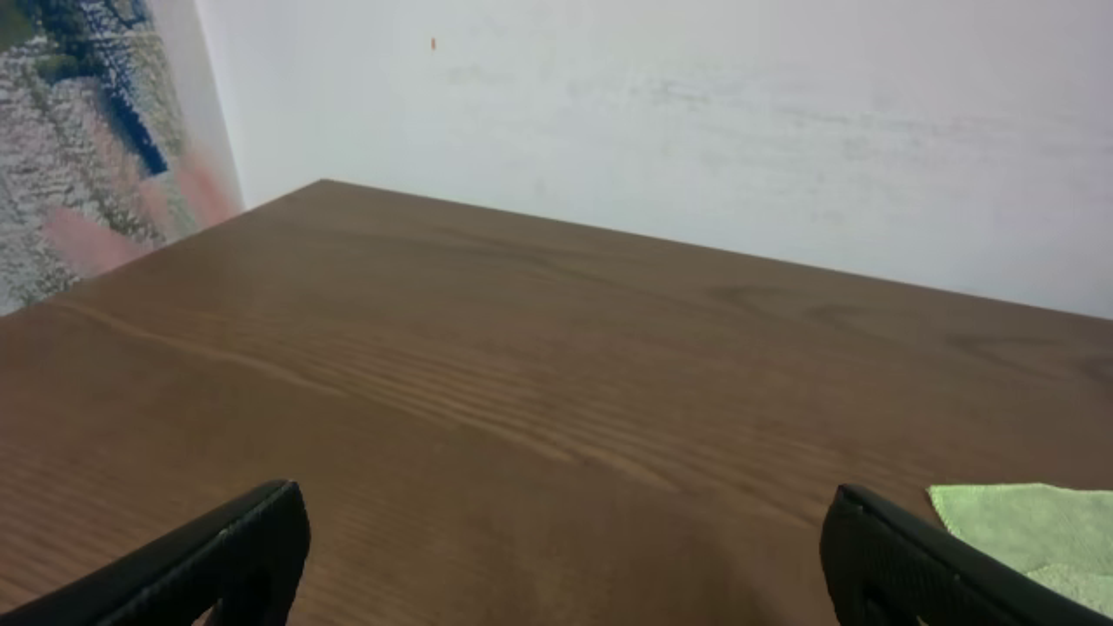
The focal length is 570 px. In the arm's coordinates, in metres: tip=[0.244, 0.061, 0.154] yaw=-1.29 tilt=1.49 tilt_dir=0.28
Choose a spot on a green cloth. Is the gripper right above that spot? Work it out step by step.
Green cloth: at (1037, 524)
Where the gripper would land: below the picture
Offset right in the picture: about 0.274 m
Offset up in the picture: about 0.143 m
Picture right, in the arm's axes = (cos(yaw), sin(yaw)) = (cos(-1.29), sin(-1.29)) = (0.277, -0.961)
Picture up, in the arm's axes = (-sin(yaw), cos(yaw)) = (0.961, 0.277)
Move = offset right * picture right + offset up * picture up = 0.274 * (0.277, -0.961) + 0.143 * (0.961, 0.277) = (0.213, -0.224) m
Goal = tip + move = (0.244, 0.061) + (0.213, -0.224) = (0.457, -0.163) m
Length of the move = sqrt(0.213^2 + (-0.224)^2) = 0.309 m
Lined up (within 0.02 m)? 0.309 >= 0.02, so no
